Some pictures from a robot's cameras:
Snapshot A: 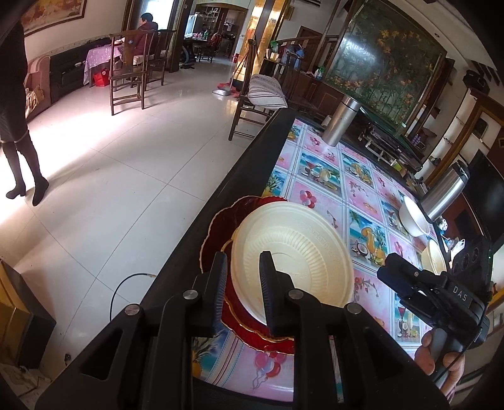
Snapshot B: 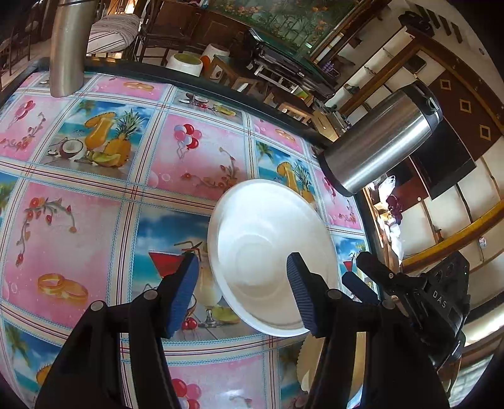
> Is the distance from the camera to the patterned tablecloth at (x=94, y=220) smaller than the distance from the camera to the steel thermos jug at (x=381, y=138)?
yes
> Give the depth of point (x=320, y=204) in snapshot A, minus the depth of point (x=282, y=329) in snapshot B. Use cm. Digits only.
25.4
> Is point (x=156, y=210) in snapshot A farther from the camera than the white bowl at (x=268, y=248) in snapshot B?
yes
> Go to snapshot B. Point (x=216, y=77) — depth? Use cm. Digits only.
138.1
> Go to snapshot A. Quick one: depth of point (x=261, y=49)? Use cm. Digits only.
235.8
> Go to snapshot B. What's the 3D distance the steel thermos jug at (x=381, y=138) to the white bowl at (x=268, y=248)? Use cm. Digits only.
30.2
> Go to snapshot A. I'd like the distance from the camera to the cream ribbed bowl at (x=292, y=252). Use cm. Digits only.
18.7
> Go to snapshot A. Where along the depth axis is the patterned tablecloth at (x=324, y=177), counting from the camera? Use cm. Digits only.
45.0
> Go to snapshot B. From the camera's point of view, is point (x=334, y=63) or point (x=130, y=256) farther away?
point (x=334, y=63)
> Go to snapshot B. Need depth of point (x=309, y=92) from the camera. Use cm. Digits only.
158.5
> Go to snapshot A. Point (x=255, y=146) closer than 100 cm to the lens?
yes
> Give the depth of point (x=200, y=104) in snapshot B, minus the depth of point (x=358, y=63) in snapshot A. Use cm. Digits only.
-181.9
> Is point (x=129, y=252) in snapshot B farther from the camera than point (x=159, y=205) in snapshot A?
no
